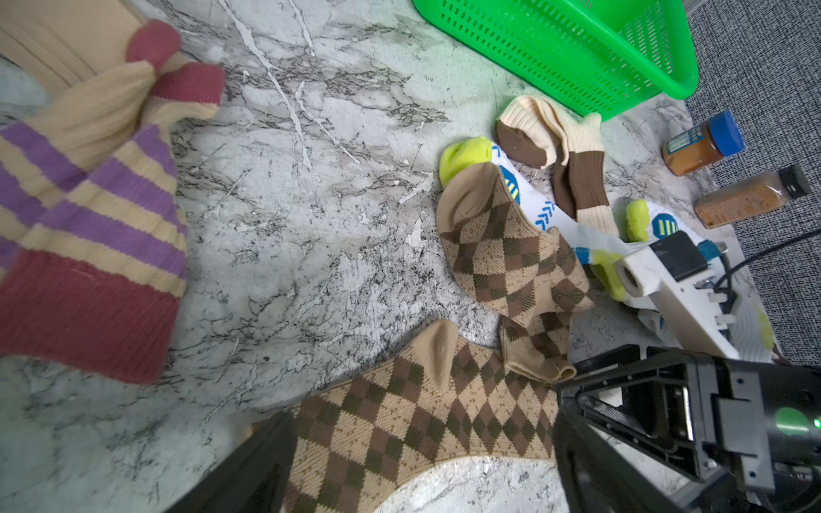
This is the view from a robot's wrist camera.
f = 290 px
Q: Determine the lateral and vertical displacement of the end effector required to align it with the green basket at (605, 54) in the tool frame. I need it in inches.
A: Right 7.6 in, then up 5.3 in.
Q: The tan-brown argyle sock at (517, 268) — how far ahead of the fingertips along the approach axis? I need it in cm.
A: About 12.3 cm.
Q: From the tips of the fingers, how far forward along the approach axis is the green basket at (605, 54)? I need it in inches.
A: About 11.7 in.
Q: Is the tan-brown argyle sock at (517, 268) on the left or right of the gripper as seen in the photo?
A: Right.
